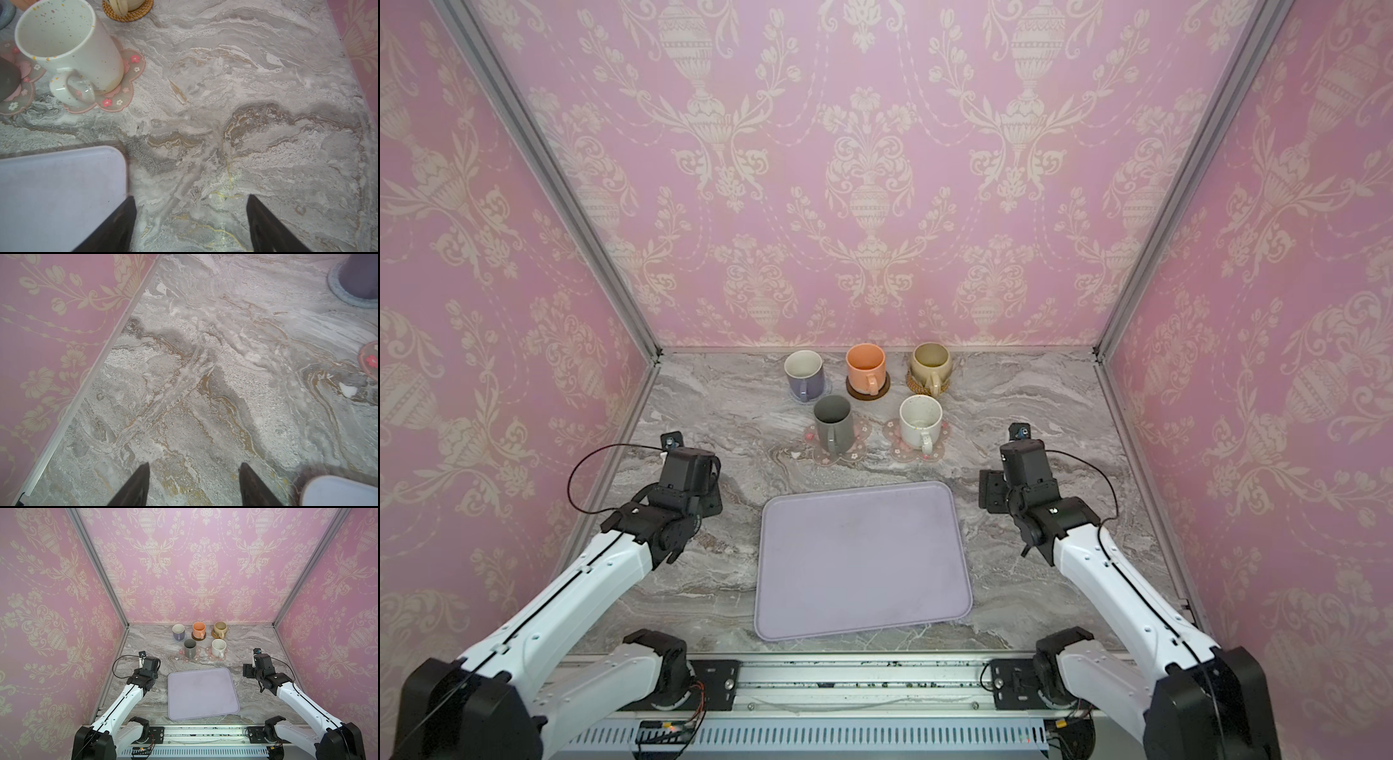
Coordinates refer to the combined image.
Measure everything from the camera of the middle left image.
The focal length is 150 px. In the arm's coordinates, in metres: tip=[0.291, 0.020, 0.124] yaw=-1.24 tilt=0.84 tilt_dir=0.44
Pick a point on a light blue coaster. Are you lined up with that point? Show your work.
Light blue coaster: at (361, 301)
Spot straight below the gripper: (203, 459)
Offset right in the image ≈ 0.258 m
Offset up in the image ≈ 0.213 m
Image right, in the arm's axes = (cos(yaw), sin(yaw)) = (cos(-1.24), sin(-1.24)) = (0.325, -0.946)
Image up, in the arm's axes = (-sin(yaw), cos(yaw)) = (0.946, 0.325)
Move = offset right · image right + offset up · image up = 0.258 · (0.325, -0.946) + 0.213 · (0.946, 0.325) = (0.285, -0.175) m
Goal = tip + move = (0.291, 0.020) + (0.285, -0.175) = (0.576, -0.155) m
Length of the move = √(0.285² + (-0.175)²) = 0.334 m
Lined up (within 0.02 m)? 0.334 ≥ 0.02, so no
